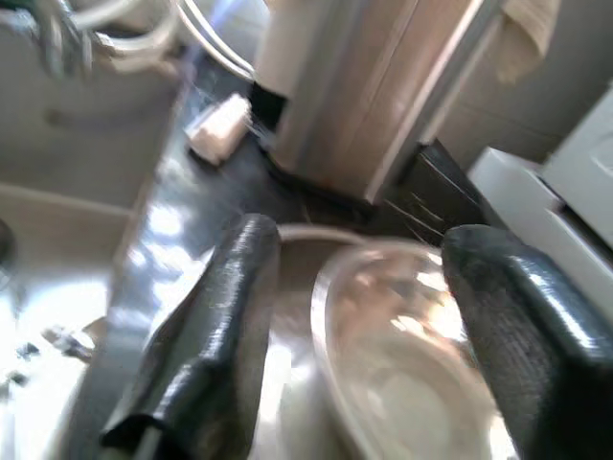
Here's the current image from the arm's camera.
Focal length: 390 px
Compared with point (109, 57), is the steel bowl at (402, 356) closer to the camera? Yes.
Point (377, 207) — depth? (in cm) 34.3 cm.
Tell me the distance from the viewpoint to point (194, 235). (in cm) 23.3 cm.
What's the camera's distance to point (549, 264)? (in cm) 7.0 cm.
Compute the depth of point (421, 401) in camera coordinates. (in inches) 7.9 in.
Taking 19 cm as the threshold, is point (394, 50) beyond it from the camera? Yes.
